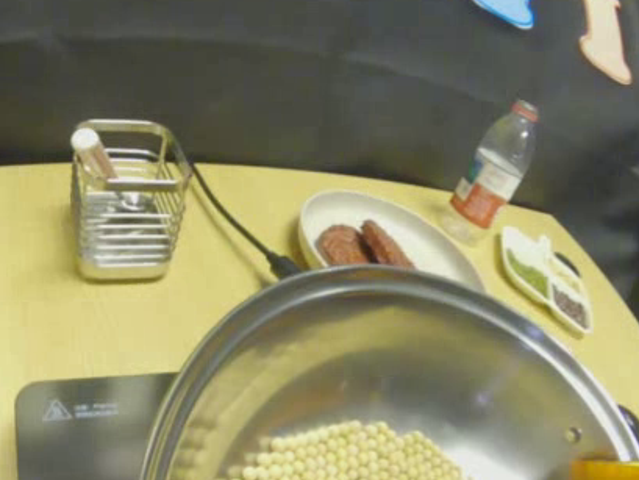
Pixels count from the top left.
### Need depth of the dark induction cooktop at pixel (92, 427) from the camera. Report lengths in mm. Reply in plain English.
The distance from the camera to the dark induction cooktop at pixel (92, 427) is 211 millimeters.

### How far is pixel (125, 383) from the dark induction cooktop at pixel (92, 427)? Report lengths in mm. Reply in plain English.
Pixel (125, 383) and the dark induction cooktop at pixel (92, 427) are 36 millimeters apart.

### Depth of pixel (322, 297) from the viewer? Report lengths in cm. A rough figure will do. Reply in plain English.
The estimated depth of pixel (322, 297) from the camera is 22 centimeters.

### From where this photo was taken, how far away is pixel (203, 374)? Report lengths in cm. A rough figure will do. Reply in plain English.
The depth of pixel (203, 374) is 16 centimeters.

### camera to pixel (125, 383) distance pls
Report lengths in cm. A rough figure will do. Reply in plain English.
Pixel (125, 383) lies at roughly 24 centimeters from the camera.

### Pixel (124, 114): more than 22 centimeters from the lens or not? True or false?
True

